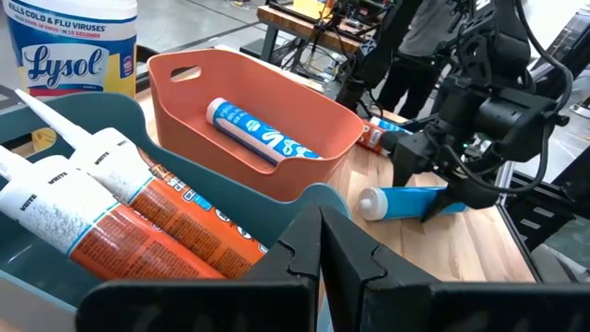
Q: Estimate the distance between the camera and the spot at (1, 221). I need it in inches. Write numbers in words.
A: Ten inches
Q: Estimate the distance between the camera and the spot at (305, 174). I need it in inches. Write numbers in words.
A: Thirteen inches
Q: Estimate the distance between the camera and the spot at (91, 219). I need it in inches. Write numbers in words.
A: Eight inches
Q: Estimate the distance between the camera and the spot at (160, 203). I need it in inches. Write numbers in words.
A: Nine inches
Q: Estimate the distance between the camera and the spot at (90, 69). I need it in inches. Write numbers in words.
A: Twelve inches
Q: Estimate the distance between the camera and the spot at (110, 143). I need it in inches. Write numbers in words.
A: Ten inches
